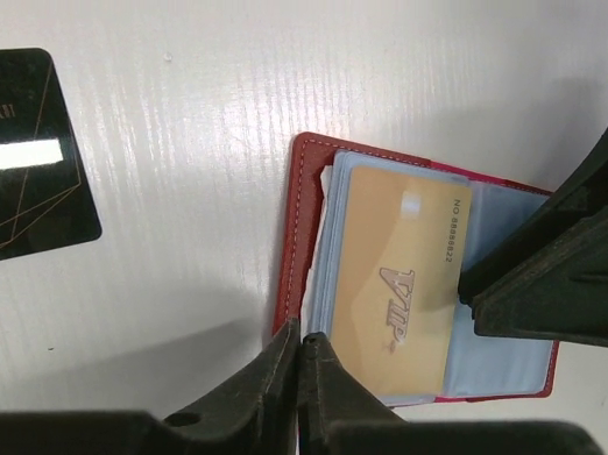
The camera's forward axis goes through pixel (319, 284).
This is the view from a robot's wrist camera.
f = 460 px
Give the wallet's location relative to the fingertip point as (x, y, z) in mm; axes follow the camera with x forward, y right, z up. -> (52, 80, -18)
